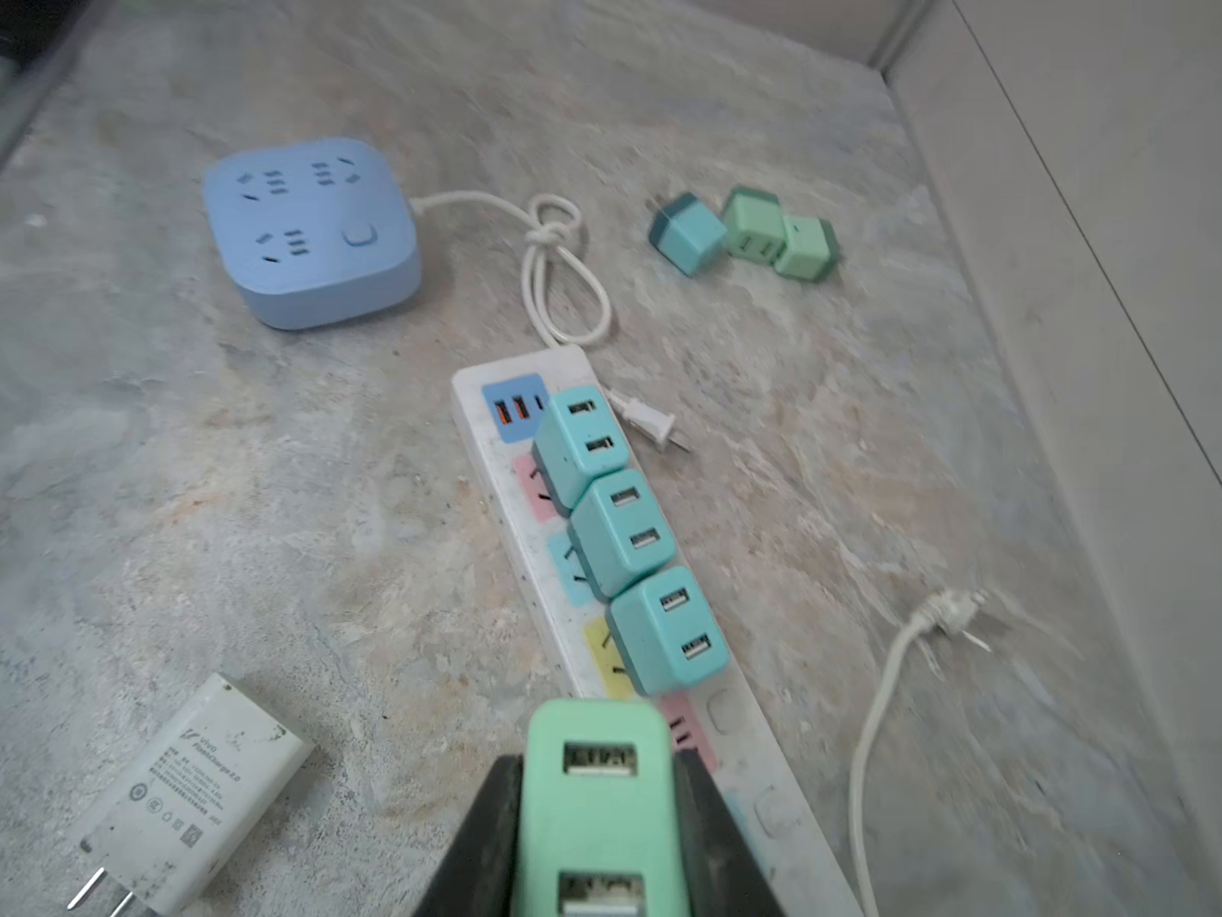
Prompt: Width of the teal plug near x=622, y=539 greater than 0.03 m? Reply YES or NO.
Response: YES

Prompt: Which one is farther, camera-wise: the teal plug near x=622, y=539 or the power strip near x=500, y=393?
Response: The power strip

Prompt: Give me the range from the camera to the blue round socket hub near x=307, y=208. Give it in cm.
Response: Approx. 28.4 cm

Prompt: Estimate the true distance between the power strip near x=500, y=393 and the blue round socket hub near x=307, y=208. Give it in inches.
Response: Approx. 5.7 in

